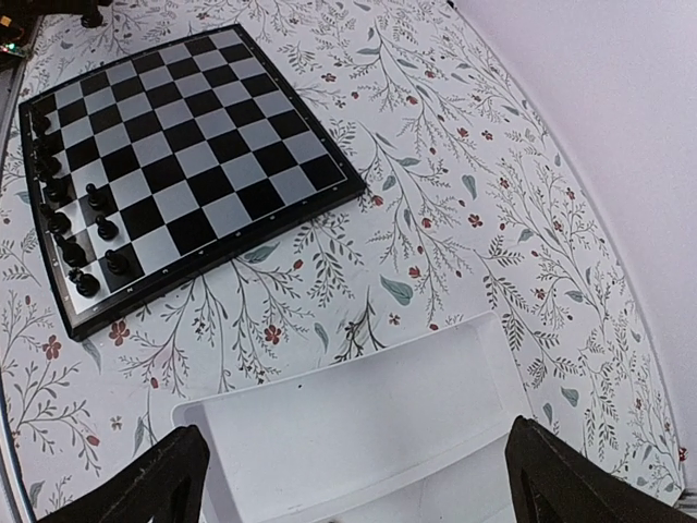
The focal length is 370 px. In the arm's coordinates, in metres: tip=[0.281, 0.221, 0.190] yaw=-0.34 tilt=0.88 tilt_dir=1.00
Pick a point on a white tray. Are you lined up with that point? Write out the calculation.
White tray: pixel (313, 446)
Spot straight below the gripper: (289, 424)
Offset right in the image ~ 0.018 m
Offset up in the image ~ -0.017 m
Image right, in the arm's axes = (cos(yaw), sin(yaw)) = (cos(-0.34), sin(-0.34)) = (0.943, -0.333)
Image up, in the arm's axes = (-sin(yaw), cos(yaw)) = (0.333, 0.943)
Move = offset right * image right + offset up * image up = 0.018 * (0.943, -0.333) + (-0.017) * (0.333, 0.943) = (0.011, -0.022) m
Goal = tip + move = (0.281, 0.221) + (0.011, -0.022) = (0.292, 0.199) m
Length of the move = sqrt(0.011**2 + (-0.022)**2) = 0.025 m
Lined up (within 0.02 m)? 0.025 >= 0.02, so no
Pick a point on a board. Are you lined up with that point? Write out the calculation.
Board: pixel (207, 158)
Spot straight below the gripper: (289, 424)
Offset right in the image ~ -0.084 m
Offset up in the image ~ 0.213 m
Image right, in the arm's axes = (cos(yaw), sin(yaw)) = (cos(-0.34), sin(-0.34)) = (0.943, -0.333)
Image up, in the arm's axes = (-sin(yaw), cos(yaw)) = (0.333, 0.943)
Move = offset right * image right + offset up * image up = -0.084 * (0.943, -0.333) + 0.213 * (0.333, 0.943) = (-0.008, 0.229) m
Goal = tip + move = (0.281, 0.221) + (-0.008, 0.229) = (0.273, 0.450) m
Length of the move = sqrt((-0.008)**2 + 0.229**2) = 0.229 m
Lined up (within 0.02 m)? 0.229 >= 0.02, so no
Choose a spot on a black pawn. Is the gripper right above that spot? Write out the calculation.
Black pawn: pixel (57, 220)
Spot straight below the gripper: (289, 424)
Offset right in the image ~ -0.203 m
Offset up in the image ~ 0.137 m
Image right, in the arm's axes = (cos(yaw), sin(yaw)) = (cos(-0.34), sin(-0.34)) = (0.943, -0.333)
Image up, in the arm's axes = (-sin(yaw), cos(yaw)) = (0.333, 0.943)
Move = offset right * image right + offset up * image up = -0.203 * (0.943, -0.333) + 0.137 * (0.333, 0.943) = (-0.146, 0.197) m
Goal = tip + move = (0.281, 0.221) + (-0.146, 0.197) = (0.135, 0.418) m
Length of the move = sqrt((-0.146)**2 + 0.197**2) = 0.245 m
Lined up (within 0.02 m)? 0.245 >= 0.02, so no
